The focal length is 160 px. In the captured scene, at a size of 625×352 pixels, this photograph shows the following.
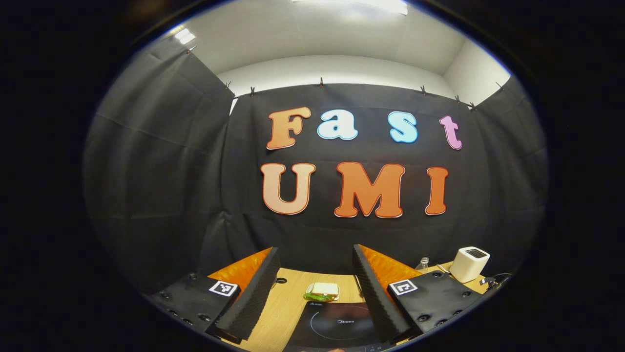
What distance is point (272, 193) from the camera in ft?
2.77

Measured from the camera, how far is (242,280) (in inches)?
3.05

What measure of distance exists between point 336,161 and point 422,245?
0.70 m

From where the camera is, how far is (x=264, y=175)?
2.869ft

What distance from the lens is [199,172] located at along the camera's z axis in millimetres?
662

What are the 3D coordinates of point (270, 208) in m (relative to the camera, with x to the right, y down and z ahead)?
(-0.234, 0.207, 0.835)

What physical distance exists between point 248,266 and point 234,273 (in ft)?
0.05

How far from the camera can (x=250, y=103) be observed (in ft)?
3.47

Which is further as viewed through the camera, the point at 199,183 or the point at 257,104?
the point at 257,104

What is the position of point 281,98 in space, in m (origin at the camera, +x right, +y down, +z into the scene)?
(-0.222, -0.651, 1.012)

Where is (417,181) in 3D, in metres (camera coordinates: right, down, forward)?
(0.544, 0.033, 0.670)

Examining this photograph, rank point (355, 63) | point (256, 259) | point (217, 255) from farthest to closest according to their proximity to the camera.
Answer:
1. point (355, 63)
2. point (217, 255)
3. point (256, 259)

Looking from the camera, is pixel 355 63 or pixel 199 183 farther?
pixel 355 63

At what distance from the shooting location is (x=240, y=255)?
0.77 metres

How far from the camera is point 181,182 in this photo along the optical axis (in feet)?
1.76

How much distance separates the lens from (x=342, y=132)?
0.83m

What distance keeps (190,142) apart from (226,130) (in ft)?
1.21

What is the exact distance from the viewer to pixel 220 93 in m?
0.88

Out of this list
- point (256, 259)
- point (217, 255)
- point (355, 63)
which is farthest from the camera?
point (355, 63)

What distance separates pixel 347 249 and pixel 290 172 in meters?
0.56

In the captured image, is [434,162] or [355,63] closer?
[434,162]

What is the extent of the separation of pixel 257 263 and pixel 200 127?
3.029 ft

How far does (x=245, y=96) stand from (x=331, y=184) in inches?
44.10
